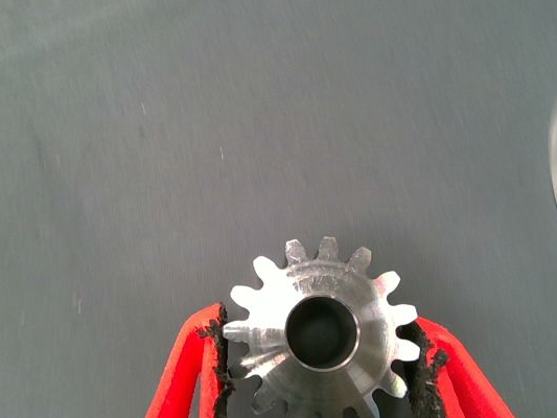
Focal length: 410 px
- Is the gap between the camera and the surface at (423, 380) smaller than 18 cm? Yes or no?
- Yes
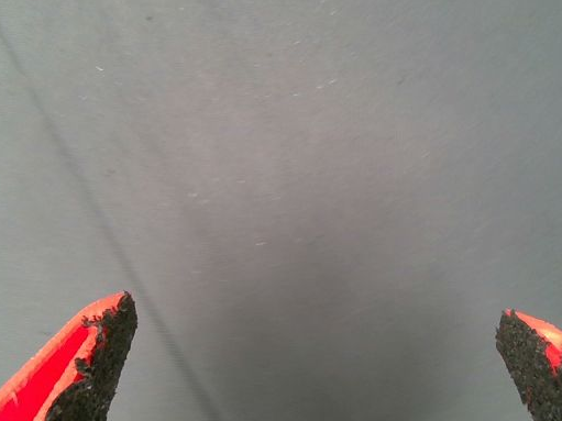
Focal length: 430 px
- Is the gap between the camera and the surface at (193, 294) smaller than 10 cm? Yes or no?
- No
